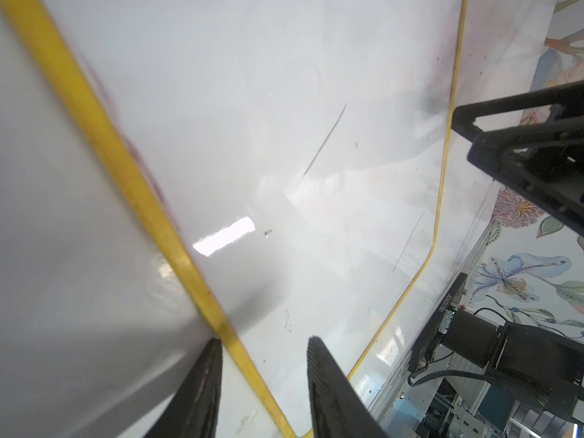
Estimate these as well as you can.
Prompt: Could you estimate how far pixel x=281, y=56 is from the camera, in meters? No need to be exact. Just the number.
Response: 0.07

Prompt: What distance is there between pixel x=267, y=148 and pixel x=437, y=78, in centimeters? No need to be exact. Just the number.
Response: 13

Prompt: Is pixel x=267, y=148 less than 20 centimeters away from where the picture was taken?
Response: Yes.

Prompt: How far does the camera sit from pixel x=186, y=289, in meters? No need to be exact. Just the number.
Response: 0.07

